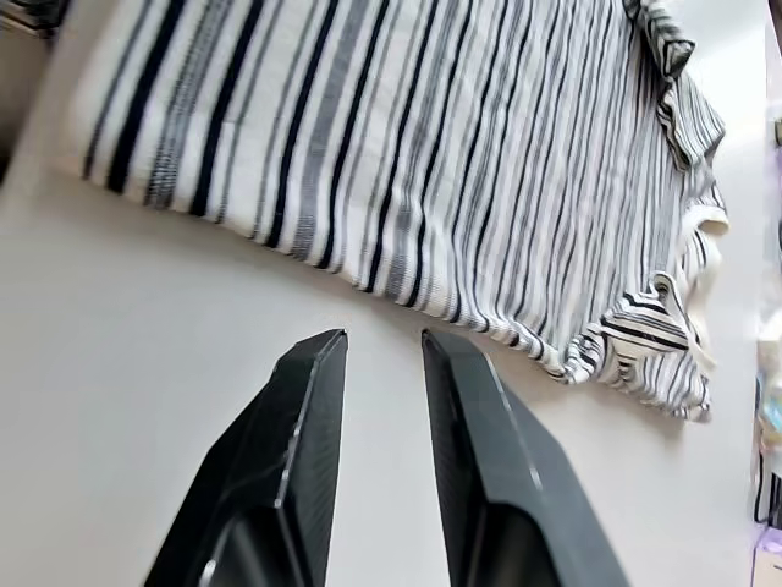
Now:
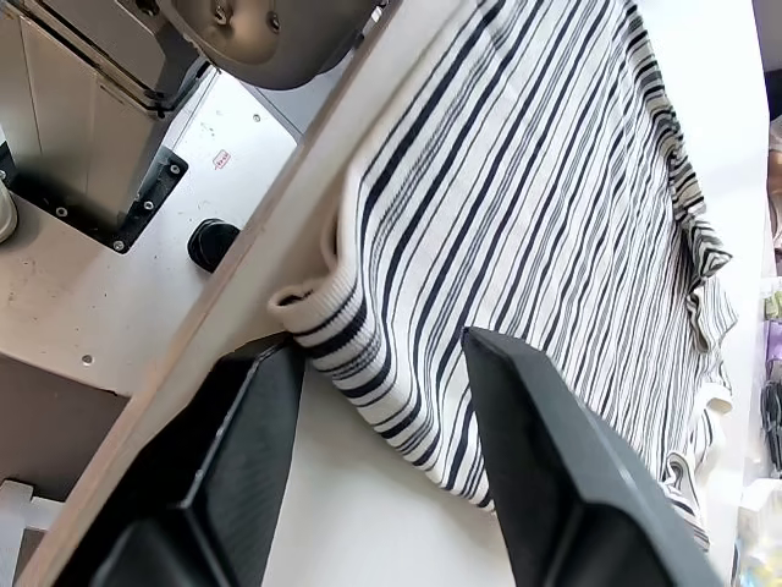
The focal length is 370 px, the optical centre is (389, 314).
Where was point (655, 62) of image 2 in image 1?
out of view
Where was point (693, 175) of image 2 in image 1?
out of view
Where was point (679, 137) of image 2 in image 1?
out of view
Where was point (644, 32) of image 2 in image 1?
out of view
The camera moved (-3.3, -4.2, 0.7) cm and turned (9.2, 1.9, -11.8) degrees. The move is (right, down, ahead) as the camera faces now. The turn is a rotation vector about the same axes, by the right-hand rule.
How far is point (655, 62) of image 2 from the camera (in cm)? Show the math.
Match in image 1: out of view, so can't triangulate
Depth: about 22.3 cm
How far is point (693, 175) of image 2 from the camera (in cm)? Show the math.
Match in image 1: out of view, so can't triangulate
Depth: about 28.5 cm
